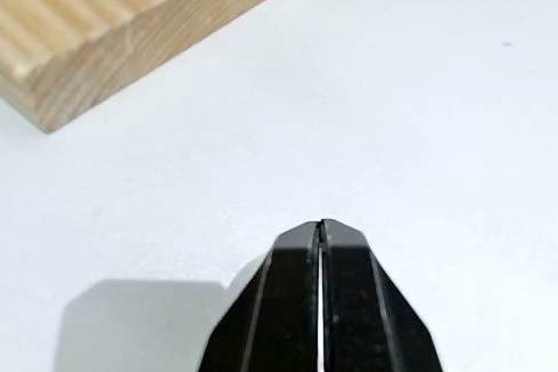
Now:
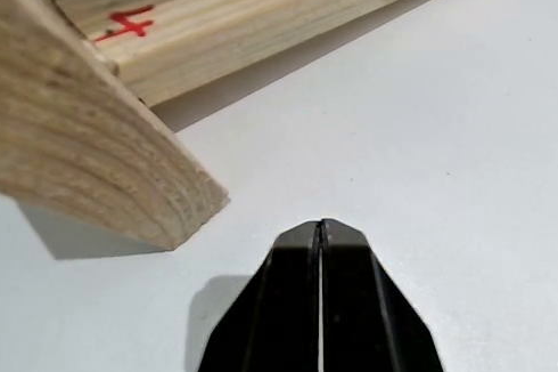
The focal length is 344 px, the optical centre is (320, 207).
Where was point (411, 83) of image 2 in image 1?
[284, 45]
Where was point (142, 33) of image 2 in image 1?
moved
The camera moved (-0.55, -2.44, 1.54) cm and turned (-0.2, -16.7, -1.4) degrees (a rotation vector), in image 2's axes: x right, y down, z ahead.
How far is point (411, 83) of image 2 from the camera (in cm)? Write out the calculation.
Match in image 1: (284, 45)
Lens distortion: small
With the camera's turn undone = (284, 45) rotated by (0.2, 16.7, 1.4) degrees = (389, 42)
Parallax in y = 42 - 83 = -41 px
Pixels from centre = 42 - 207 = -165 px
Depth = (focal length * move down - pixels from centre * move ahead) / parallax = (344 * (-2.44) - (-165) * 1.54) / (-41) = (-839.36 - (-254.1)) / (-41) = -585.26 / (-41) = 14.3 cm
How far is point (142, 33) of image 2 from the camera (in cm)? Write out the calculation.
Match in image 1: it moved, so can't triangulate
Depth ~ 10.4 cm
